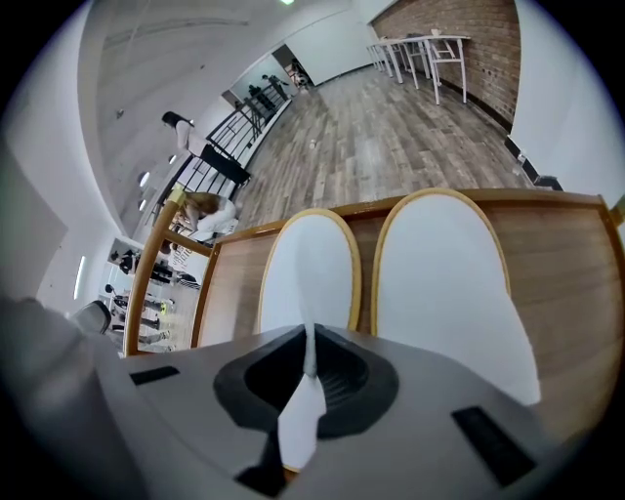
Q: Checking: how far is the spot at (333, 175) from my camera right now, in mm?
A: The spot at (333, 175) sits about 1186 mm away.
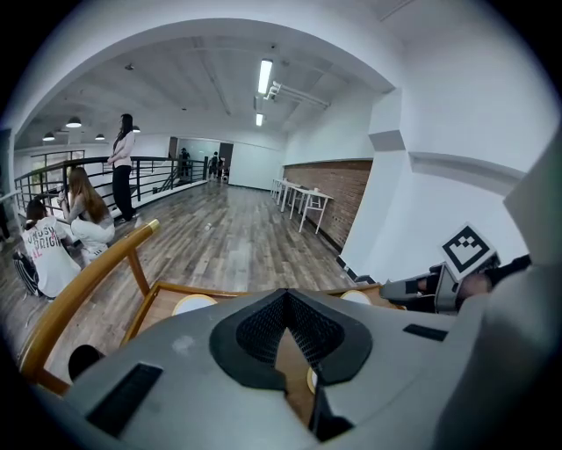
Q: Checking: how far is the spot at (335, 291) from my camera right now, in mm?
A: The spot at (335, 291) sits about 327 mm away.
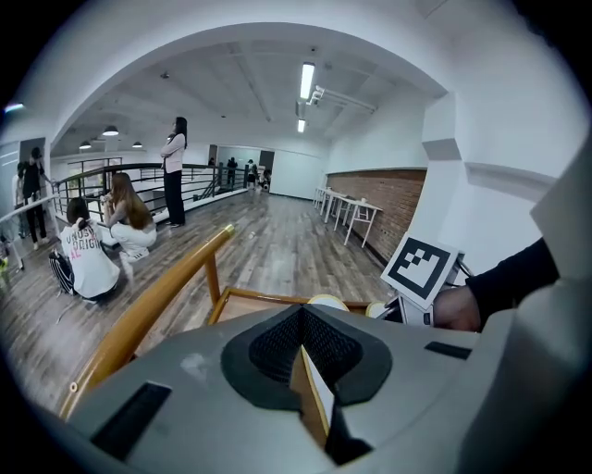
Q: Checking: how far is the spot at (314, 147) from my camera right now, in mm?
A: The spot at (314, 147) sits about 4927 mm away.
